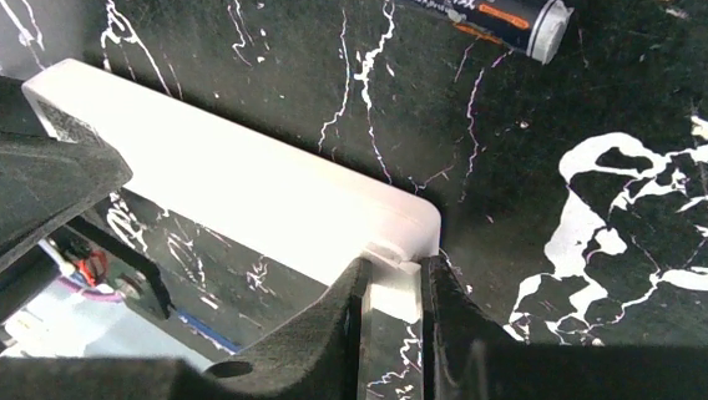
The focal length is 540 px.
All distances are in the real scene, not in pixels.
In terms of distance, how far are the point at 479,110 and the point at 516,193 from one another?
0.079ft

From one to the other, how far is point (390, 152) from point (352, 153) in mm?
14

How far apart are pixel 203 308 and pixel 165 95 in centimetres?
18.7

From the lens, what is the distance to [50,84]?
0.191m

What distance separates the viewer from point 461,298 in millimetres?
108

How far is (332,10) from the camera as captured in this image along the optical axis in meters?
0.123

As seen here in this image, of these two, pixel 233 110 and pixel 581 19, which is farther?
pixel 233 110

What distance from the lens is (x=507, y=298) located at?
158mm

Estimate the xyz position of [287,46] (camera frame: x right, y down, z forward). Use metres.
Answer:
(-0.016, -0.039, 0.139)

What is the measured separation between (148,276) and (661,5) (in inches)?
12.70

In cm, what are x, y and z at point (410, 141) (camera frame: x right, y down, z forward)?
(1.5, -1.5, 13.7)

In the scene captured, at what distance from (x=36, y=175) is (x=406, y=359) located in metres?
0.148

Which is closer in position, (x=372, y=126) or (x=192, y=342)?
(x=372, y=126)

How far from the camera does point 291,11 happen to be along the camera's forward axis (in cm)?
13.1

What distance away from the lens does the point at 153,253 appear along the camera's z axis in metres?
0.314

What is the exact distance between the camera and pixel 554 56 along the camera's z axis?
99 millimetres

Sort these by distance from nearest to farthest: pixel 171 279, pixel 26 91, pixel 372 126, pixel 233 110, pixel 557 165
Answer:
pixel 557 165, pixel 372 126, pixel 233 110, pixel 26 91, pixel 171 279

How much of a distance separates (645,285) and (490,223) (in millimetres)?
41

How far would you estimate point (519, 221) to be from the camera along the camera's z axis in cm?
13.4

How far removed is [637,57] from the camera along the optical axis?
89 millimetres

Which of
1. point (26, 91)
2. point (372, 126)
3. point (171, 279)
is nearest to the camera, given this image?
point (372, 126)

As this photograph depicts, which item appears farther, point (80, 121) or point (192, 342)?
point (192, 342)

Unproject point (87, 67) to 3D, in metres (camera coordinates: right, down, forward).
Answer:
(-0.089, -0.045, 0.195)
